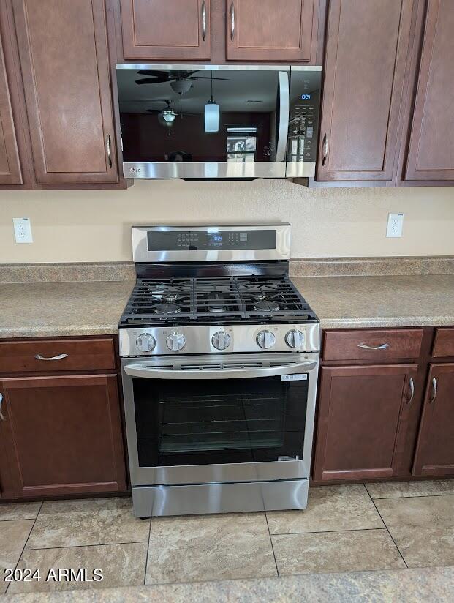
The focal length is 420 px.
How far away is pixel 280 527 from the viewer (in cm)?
182

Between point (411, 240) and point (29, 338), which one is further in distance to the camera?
point (411, 240)

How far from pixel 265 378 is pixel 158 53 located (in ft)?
4.36

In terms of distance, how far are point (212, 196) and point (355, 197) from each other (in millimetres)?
746

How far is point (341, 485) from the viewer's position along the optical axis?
6.69 ft

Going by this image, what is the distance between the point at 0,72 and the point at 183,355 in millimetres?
1295

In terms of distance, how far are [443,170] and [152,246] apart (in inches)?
54.5

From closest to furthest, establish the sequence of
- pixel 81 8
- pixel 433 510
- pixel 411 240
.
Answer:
pixel 81 8 → pixel 433 510 → pixel 411 240

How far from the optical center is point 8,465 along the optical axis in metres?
1.79

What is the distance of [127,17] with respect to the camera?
1.57m

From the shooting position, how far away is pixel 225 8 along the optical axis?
157cm

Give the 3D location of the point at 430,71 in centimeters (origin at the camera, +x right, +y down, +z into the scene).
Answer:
(83, -94, 170)

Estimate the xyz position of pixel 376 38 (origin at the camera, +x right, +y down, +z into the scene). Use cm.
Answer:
(59, -104, 165)

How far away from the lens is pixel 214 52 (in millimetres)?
1623

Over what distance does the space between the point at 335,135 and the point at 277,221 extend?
55 centimetres

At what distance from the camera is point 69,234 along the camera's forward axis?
212 centimetres

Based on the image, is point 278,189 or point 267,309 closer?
point 267,309

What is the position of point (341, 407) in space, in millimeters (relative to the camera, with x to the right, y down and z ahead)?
(491, 455, 1797)

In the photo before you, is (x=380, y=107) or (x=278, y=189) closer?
(x=380, y=107)

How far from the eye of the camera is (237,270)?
2.15 meters

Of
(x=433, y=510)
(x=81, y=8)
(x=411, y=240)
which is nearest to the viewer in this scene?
(x=81, y=8)

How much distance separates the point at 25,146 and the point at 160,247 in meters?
0.72

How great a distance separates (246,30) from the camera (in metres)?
1.60
